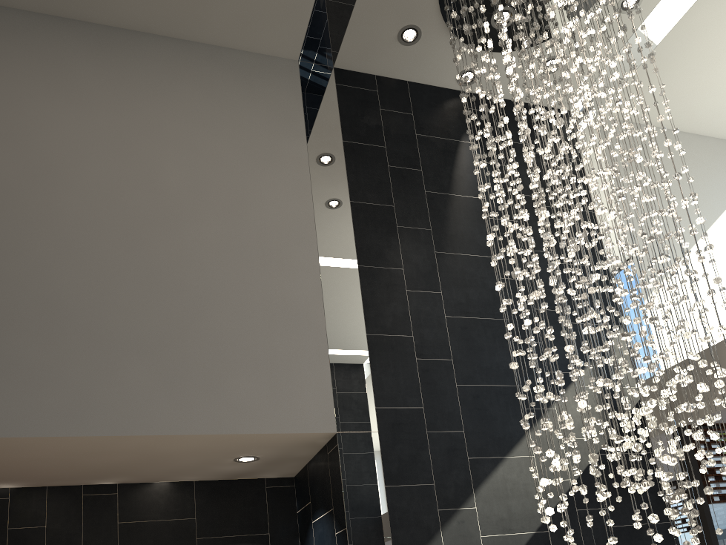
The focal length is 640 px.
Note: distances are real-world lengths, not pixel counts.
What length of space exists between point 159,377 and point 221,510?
1526 mm

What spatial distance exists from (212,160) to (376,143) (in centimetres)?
136

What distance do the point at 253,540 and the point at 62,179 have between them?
294 centimetres

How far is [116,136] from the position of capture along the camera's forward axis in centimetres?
479

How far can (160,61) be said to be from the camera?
17.2 feet

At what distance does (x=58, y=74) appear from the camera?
489 centimetres

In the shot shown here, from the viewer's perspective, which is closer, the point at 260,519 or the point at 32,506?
the point at 32,506

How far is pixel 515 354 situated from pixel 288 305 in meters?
1.59

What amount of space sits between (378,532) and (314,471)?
34.3 inches

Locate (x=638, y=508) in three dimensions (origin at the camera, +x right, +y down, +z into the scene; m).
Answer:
(2.12, 1.76, 4.62)

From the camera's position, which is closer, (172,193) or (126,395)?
(126,395)

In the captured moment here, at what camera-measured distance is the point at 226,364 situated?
4169mm

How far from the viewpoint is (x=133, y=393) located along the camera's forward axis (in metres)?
3.88

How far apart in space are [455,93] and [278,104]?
1665mm

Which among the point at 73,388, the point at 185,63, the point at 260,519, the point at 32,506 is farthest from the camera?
the point at 185,63

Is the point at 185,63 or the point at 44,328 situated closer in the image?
the point at 44,328

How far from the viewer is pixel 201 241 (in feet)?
15.0

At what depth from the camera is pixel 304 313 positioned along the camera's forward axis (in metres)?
4.55

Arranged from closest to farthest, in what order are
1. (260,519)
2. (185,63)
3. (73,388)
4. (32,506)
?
1. (73,388)
2. (32,506)
3. (260,519)
4. (185,63)

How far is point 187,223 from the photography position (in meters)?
4.61

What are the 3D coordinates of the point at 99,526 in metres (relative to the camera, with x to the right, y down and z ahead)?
(-2.00, 1.88, 4.53)

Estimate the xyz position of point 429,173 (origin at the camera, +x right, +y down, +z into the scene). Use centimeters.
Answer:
(55, -78, 560)

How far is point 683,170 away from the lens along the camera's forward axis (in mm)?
3937
